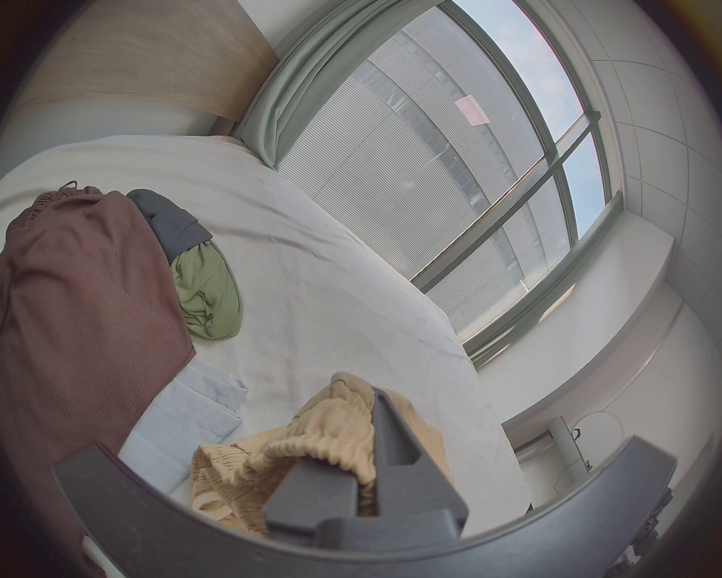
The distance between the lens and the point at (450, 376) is 0.698 m.
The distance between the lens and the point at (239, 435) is 0.155 m.
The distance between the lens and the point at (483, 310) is 1.751 m.
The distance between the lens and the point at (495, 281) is 1.566 m.
